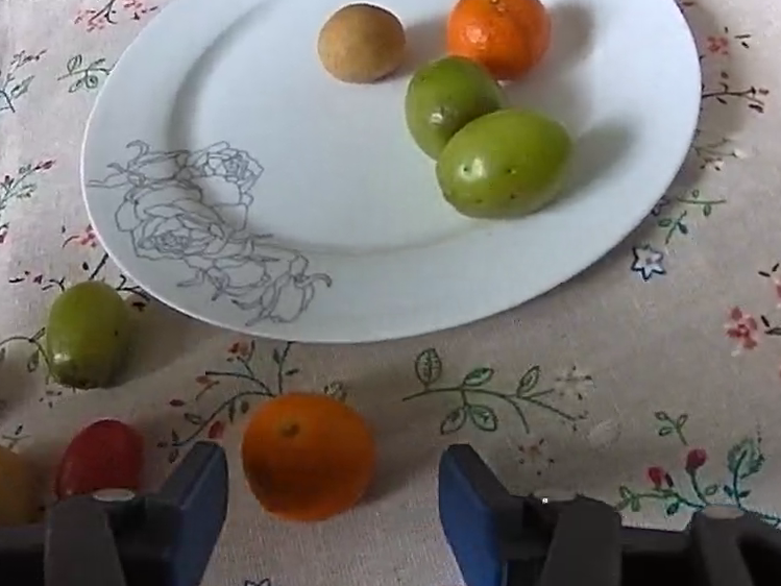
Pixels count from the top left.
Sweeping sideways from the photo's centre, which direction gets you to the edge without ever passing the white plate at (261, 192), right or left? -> right
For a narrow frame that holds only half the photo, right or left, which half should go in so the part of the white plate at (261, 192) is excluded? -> right
